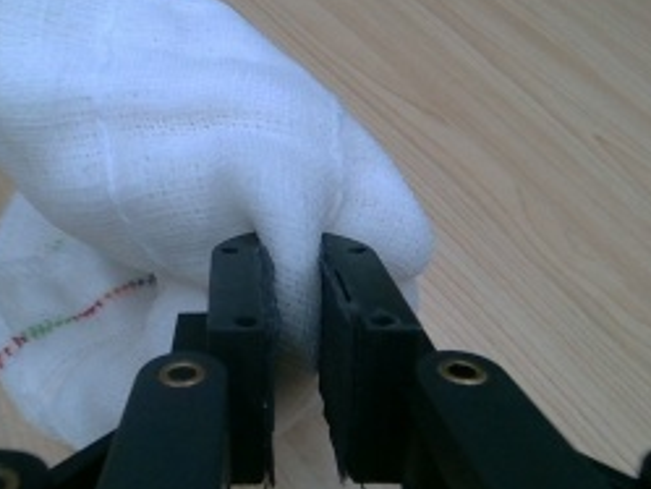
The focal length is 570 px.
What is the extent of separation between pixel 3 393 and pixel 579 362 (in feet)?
0.62

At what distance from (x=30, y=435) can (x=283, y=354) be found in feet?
0.33

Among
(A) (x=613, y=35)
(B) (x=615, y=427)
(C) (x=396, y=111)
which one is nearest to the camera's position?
(B) (x=615, y=427)

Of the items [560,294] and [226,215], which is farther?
[560,294]

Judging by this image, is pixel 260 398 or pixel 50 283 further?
pixel 50 283

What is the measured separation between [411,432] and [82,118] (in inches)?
3.17

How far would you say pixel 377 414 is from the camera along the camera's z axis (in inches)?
3.02

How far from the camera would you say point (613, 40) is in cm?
34.2

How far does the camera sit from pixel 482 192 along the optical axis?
249mm

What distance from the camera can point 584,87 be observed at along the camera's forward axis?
1.014 feet

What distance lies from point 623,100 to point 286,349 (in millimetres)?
279

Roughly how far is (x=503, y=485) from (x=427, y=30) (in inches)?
11.47

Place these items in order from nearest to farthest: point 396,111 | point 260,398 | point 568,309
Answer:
point 260,398, point 568,309, point 396,111

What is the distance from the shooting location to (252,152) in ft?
0.33

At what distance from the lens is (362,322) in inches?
2.98

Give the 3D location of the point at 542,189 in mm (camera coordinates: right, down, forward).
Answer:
(91, -24, 258)

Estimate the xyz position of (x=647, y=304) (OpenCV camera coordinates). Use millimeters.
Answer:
(120, 23, 233)

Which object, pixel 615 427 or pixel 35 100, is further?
pixel 615 427

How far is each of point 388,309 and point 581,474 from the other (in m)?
0.03

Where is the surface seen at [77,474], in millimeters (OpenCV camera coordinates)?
(-27, 25, 58)

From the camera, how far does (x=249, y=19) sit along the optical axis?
28.3 centimetres

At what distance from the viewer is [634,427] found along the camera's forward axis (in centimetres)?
20.1

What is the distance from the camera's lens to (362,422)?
0.252 ft
